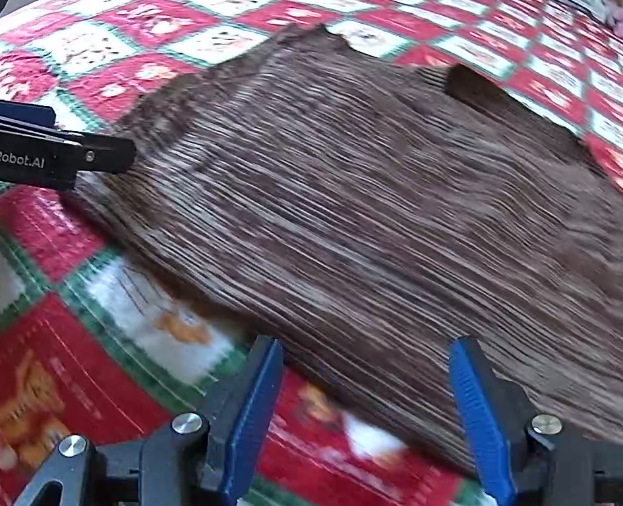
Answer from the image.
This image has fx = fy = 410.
Which is closer to where the photo was taken from, the surface at (339, 472) or the surface at (324, 56)? Answer in a sentence.
Between the surface at (339, 472) and the surface at (324, 56), the one more in the foreground is the surface at (339, 472).

What is the depth value of the surface at (174, 68) in inches? Answer in a sentence.
The distance from the camera to the surface at (174, 68) comes out to 12.2 in.

is the camera less than 10 in away from the surface at (55, 246)
True or false?
true

How much distance separates the camera from the surface at (420, 236) in inches? Answer in a sentence.
The z-distance from the camera to the surface at (420, 236) is 8.0 in.

how far away is the surface at (174, 68) from the surface at (182, 114)
(in inches) Answer in a sentence.
Taking depth into account, the surface at (182, 114) and the surface at (174, 68) are 3.9 in apart.

please estimate depth for the surface at (182, 114)
(in inches) Answer in a sentence.
The camera sees the surface at (182, 114) at a depth of 9.6 in.

Calculate the distance from the surface at (324, 56) to the surface at (190, 376). (in inches) Answer in a sentence.
The direct distance between the surface at (324, 56) and the surface at (190, 376) works out to 10.9 in.

